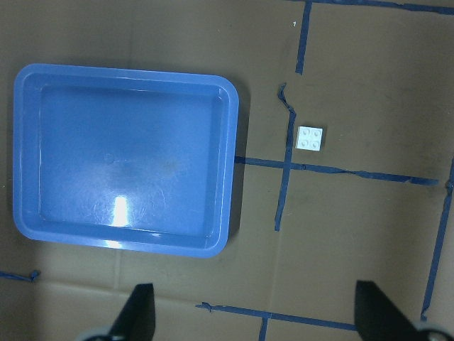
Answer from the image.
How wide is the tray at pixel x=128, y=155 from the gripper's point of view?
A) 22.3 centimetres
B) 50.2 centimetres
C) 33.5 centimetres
C) 33.5 centimetres
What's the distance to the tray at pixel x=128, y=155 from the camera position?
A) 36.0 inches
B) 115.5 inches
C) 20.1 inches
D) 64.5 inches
C) 20.1 inches
